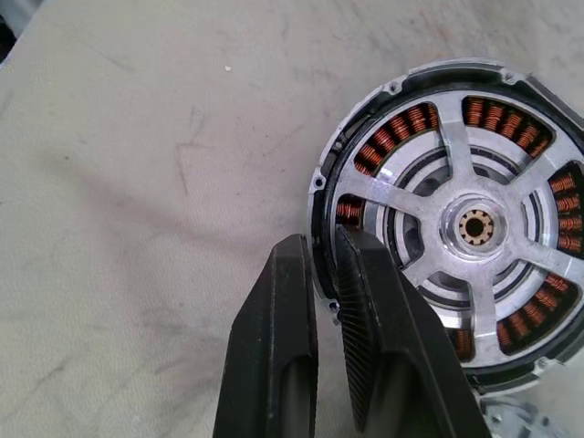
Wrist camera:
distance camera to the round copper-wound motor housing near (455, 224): 9.8 cm.
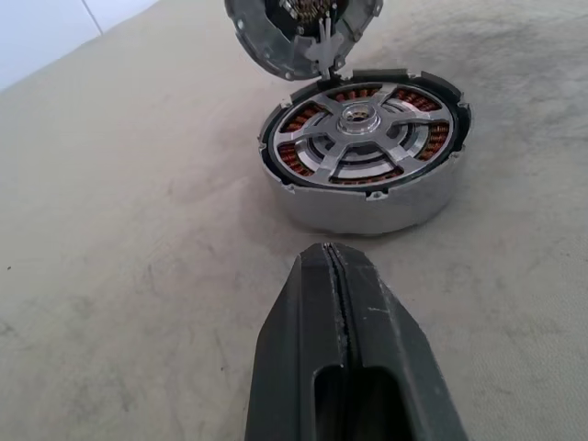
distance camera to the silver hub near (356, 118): 15.5 cm.
